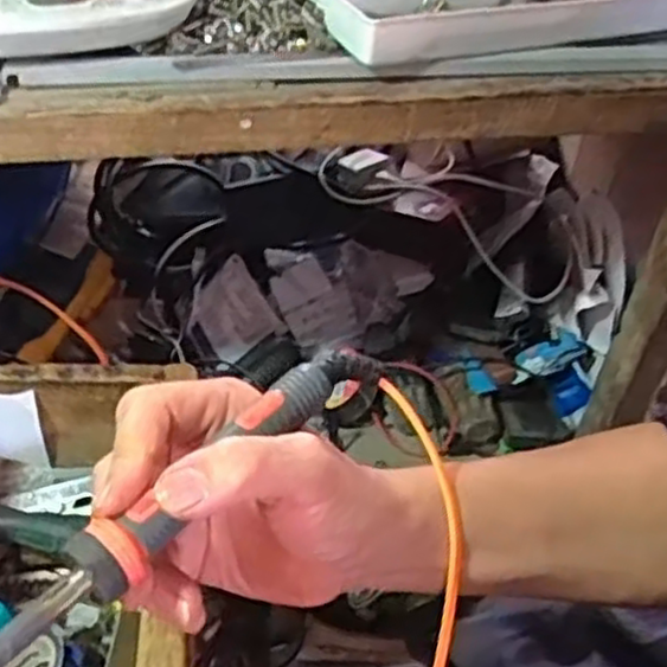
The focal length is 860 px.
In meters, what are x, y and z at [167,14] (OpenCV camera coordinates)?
(-0.094, -0.181, 0.480)

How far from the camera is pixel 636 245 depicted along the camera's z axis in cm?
73.3

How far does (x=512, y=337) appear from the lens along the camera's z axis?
834 millimetres

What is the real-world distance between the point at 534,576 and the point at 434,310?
0.451 meters

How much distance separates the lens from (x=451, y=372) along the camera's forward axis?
0.816 m

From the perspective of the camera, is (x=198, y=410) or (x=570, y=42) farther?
(x=570, y=42)

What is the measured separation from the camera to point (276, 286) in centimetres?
83.2

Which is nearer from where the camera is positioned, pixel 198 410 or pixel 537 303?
pixel 198 410

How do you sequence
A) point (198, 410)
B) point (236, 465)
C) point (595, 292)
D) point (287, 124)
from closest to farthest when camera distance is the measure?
point (236, 465), point (198, 410), point (287, 124), point (595, 292)

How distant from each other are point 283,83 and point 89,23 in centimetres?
11.3

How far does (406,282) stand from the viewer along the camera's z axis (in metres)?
0.823

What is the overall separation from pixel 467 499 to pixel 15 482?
10.29 inches

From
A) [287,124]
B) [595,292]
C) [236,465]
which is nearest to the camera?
[236,465]

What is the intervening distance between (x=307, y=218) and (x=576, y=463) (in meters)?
0.489

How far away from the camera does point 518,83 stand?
0.523m

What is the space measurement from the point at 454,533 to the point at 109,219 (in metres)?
0.580

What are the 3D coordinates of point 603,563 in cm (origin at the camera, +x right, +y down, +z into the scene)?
(12.3, 10.5, 40.7)

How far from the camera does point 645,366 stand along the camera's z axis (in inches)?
27.41

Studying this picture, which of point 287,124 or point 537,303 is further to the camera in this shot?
point 537,303

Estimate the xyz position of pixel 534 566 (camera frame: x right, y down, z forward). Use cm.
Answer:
(9.1, 10.5, 39.9)

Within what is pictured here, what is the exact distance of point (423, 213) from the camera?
32.09 inches

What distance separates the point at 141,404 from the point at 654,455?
243 mm

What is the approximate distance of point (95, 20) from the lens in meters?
0.463
